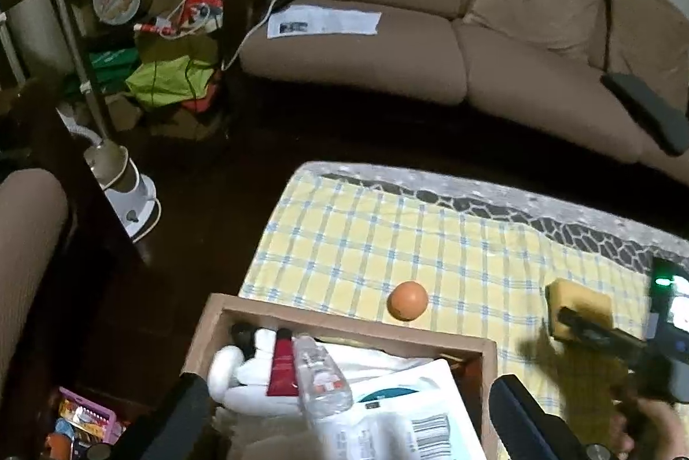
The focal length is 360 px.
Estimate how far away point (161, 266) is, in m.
0.838
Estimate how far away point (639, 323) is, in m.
0.383
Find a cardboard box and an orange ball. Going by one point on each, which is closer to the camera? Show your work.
Cardboard box: at (477, 356), depth ≈ 26.2 cm
Orange ball: at (406, 301), depth ≈ 34.8 cm
Depths: 26.2 < 34.8
Closer to the camera: cardboard box
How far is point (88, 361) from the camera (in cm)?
67.9
